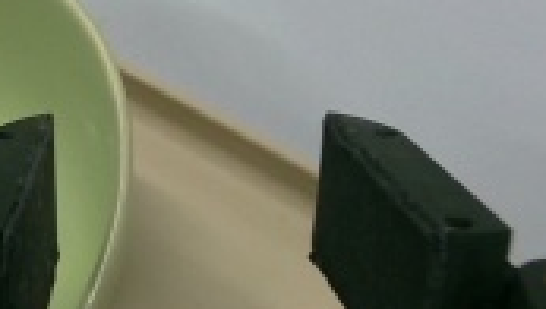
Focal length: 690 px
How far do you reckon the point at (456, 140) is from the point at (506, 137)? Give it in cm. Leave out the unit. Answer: 1.2
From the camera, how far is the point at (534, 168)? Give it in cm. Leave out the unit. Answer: 18.6
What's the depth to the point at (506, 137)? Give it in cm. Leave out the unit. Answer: 19.0
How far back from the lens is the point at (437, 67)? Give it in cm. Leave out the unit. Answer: 19.8
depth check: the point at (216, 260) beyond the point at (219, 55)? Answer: No
